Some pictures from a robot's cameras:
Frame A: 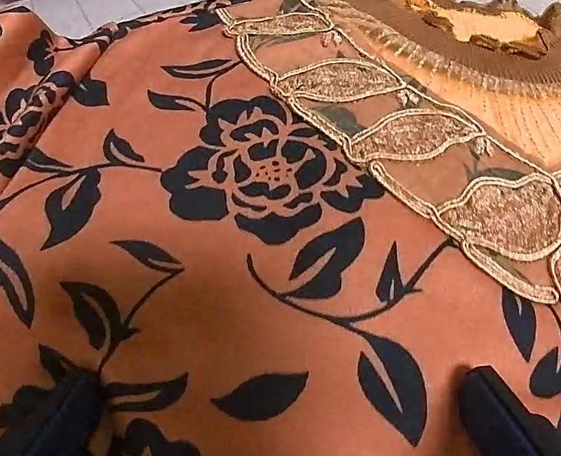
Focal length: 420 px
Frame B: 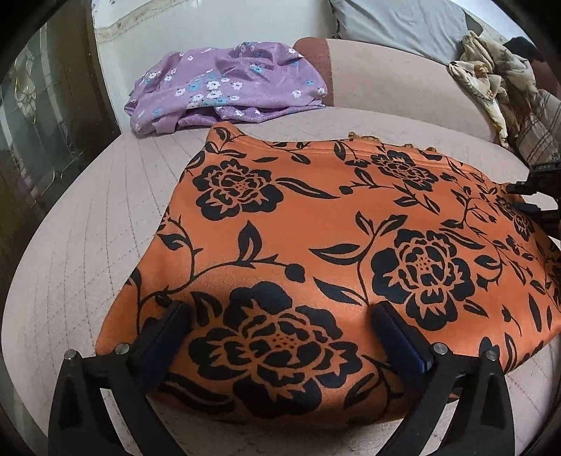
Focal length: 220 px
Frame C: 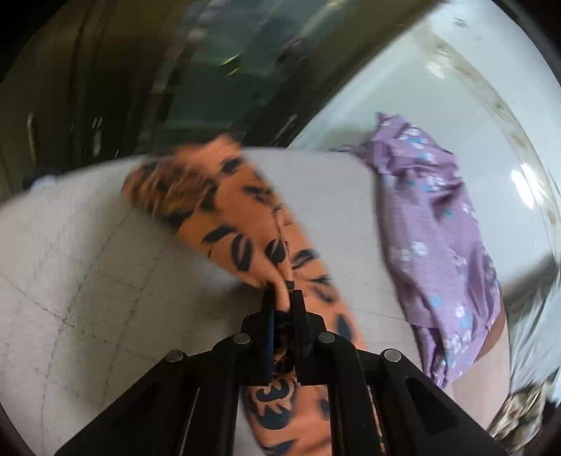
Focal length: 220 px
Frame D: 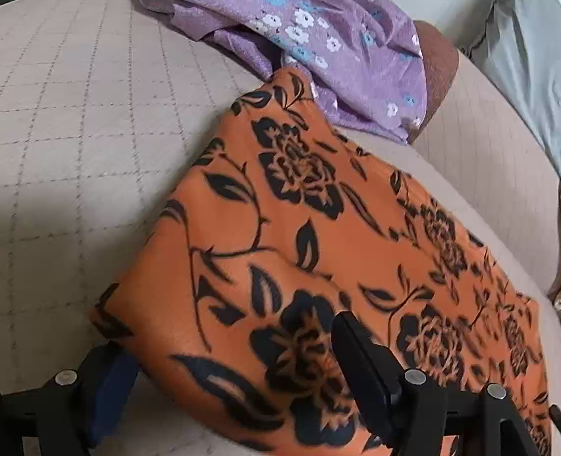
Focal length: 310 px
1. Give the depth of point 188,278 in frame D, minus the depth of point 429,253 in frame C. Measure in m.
-0.142 m
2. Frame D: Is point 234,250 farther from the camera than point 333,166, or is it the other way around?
point 333,166
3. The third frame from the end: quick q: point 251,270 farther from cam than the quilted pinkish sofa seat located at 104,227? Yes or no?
no
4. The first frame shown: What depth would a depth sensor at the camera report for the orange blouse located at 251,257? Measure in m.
0.127 m
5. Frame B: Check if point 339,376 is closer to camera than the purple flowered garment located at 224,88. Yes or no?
yes
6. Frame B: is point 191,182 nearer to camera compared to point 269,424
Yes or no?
no
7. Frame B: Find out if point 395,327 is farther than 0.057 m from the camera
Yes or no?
yes
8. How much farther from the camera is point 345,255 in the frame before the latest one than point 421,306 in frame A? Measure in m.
0.121 m
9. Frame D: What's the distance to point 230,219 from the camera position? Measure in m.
0.138 m
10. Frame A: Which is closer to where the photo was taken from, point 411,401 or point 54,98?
point 411,401
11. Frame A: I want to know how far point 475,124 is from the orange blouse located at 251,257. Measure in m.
0.107 m
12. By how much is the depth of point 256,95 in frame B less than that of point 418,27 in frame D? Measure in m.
0.160 m
